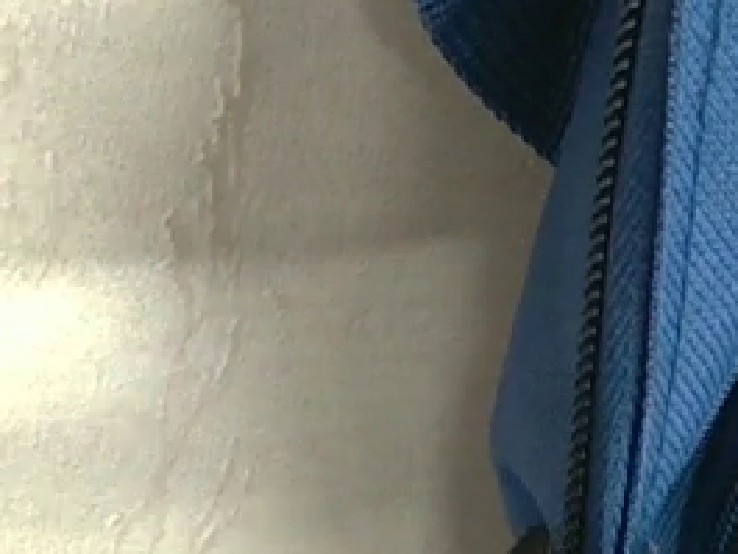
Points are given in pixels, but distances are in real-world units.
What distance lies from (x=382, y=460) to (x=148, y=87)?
0.075 metres

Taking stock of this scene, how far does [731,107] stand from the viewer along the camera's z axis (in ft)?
0.382

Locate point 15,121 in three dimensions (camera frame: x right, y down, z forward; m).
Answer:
(-0.039, -0.018, 0.153)

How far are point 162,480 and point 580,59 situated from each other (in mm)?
88

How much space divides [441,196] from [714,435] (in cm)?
5.6

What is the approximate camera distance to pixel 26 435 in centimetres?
17.6

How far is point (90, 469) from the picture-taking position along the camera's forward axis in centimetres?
18.3

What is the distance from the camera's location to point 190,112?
0.523ft

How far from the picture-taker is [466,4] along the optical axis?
6.06 inches

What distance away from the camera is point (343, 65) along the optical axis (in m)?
0.163

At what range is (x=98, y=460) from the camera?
0.599ft

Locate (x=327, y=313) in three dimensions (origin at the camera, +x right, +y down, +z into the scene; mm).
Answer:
(-5, 5, 183)

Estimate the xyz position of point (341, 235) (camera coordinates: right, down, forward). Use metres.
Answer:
(-0.003, -0.006, 0.176)

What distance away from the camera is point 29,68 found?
0.150 m

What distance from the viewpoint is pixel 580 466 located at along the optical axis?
11.9cm
